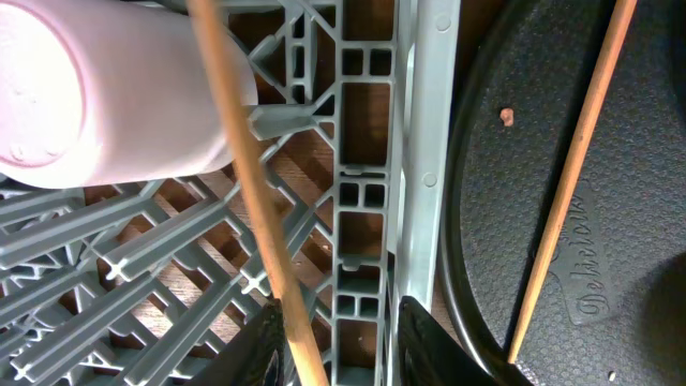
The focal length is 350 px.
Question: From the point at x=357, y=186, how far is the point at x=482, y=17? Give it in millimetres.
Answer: Around 104 mm.

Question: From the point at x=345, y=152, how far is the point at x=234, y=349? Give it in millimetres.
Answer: Around 137 mm.

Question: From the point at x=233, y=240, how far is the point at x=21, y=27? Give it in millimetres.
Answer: Around 149 mm.

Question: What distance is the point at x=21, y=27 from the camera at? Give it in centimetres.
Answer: Around 9.3 cm.

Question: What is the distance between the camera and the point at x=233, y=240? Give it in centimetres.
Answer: Around 22.1 cm.

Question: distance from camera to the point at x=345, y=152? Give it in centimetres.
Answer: Around 19.1 cm.

